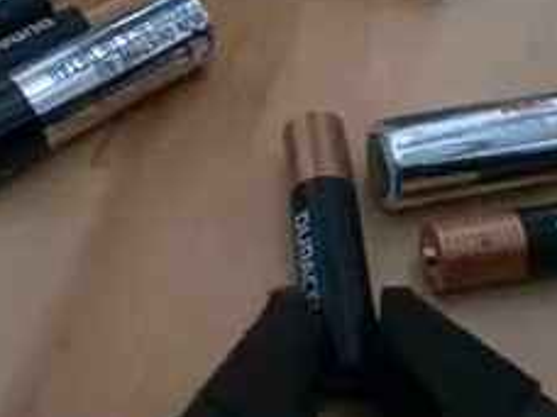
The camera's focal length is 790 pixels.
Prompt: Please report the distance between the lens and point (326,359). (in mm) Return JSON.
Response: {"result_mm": 106}

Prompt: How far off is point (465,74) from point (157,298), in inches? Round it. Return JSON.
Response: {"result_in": 3}

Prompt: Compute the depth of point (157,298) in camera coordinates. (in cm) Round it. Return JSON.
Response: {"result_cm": 11}

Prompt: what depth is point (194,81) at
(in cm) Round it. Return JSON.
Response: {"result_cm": 14}

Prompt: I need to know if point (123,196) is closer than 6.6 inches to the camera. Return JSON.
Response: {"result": true}

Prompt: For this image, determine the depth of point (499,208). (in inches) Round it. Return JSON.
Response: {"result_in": 5}

